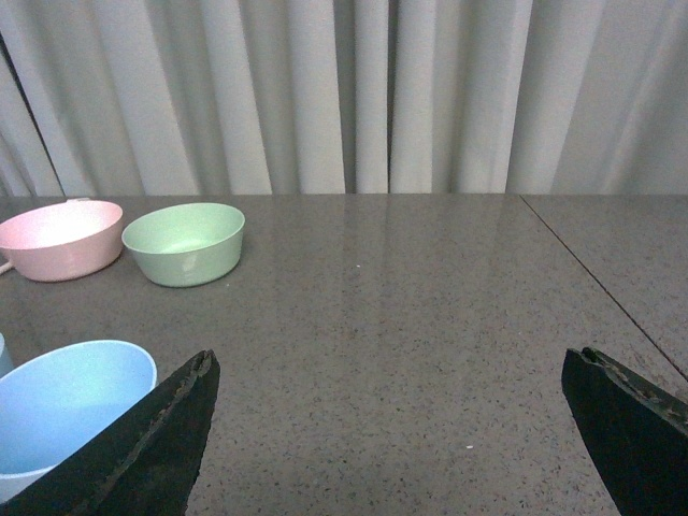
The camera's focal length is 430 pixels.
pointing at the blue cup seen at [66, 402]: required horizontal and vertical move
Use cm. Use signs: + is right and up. -15.4, -10.5
